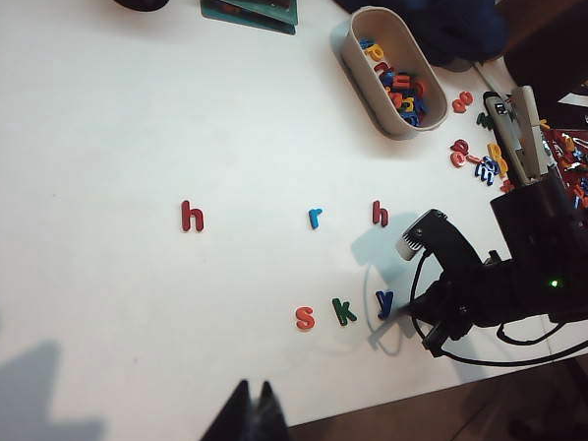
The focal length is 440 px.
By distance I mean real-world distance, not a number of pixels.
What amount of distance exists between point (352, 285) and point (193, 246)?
0.635 ft

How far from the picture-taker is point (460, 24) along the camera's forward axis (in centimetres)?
65.1

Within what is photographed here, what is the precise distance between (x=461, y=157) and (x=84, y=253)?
1.772ft

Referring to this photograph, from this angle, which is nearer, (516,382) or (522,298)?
(522,298)

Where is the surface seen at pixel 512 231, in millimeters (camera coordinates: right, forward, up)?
(195, 399, -10)

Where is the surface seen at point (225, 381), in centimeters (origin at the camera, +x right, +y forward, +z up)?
(-6.5, 42.8, -15.3)

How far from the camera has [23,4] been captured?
0.452 m

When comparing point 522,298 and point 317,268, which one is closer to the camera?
point 522,298

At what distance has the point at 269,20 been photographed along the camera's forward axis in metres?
0.596

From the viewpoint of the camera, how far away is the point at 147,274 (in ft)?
1.398

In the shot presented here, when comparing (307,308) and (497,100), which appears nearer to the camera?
(307,308)

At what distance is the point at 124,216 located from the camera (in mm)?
433

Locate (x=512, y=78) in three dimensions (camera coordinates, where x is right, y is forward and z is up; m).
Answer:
(0.406, 0.828, 0.264)

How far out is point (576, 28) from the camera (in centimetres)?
73.7

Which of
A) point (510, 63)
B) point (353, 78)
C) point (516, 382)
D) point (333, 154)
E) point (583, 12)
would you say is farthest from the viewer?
point (516, 382)

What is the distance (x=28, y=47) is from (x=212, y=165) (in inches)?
8.27

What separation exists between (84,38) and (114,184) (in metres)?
0.164

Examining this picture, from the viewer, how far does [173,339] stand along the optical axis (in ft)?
1.375

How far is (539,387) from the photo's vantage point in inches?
62.78

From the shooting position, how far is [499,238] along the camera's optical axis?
0.673 m

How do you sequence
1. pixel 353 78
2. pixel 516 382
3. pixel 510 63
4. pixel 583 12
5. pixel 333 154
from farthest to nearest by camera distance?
1. pixel 516 382
2. pixel 510 63
3. pixel 583 12
4. pixel 353 78
5. pixel 333 154

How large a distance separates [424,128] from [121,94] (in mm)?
378

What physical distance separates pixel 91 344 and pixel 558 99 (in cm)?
84.9
